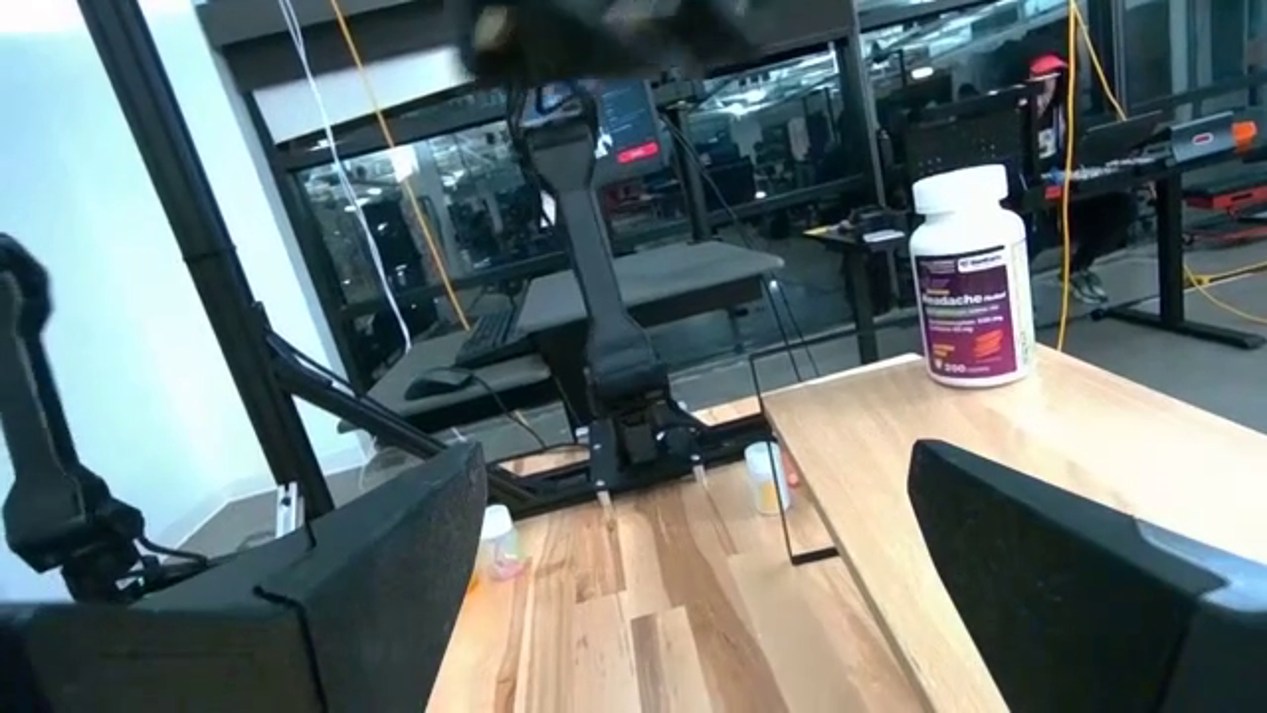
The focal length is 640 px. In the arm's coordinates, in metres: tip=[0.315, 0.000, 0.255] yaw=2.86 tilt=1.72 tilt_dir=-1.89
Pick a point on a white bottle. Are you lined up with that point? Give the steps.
White bottle: at (971, 258)
Where the gripper would land if lowered straight down: below the image
Gap right in the image ≈ 0.180 m
Gap up in the image ≈ 0.276 m
Image right, in the arm's axes = (cos(yaw), sin(yaw)) = (cos(2.86), sin(2.86)) = (-0.961, 0.278)
Image up, in the arm's axes = (-sin(yaw), cos(yaw)) = (-0.278, -0.961)
Move = gap right · image right + gap up · image up = 0.180 · (-0.961, 0.278) + 0.276 · (-0.278, -0.961) = (-0.250, -0.215) m
Target = tip + move = (0.315, 0.000) + (-0.250, -0.215) = (0.065, -0.215) m
Distance to move = √((-0.250)² + (-0.215)²) = 0.330 m
Lined up (within 0.02 m)? 0.330 ≥ 0.02, so no
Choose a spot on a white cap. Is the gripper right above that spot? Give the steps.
White cap: at (947, 191)
Where the gripper would land if lowered straight down: below the image
Gap right in the image ≈ 0.173 m
Gap up in the image ≈ 0.279 m
Image right, in the arm's axes = (cos(yaw), sin(yaw)) = (cos(2.86), sin(2.86)) = (-0.961, 0.278)
Image up, in the arm's axes = (-sin(yaw), cos(yaw)) = (-0.278, -0.961)
Move = gap right · image right + gap up · image up = 0.173 · (-0.961, 0.278) + 0.279 · (-0.278, -0.961) = (-0.244, -0.220) m
Target = tip + move = (0.315, 0.000) + (-0.244, -0.220) = (0.071, -0.220) m
Distance to move = √((-0.244)² + (-0.220)²) = 0.329 m
Lined up (within 0.02 m)? 0.329 ≥ 0.02, so no
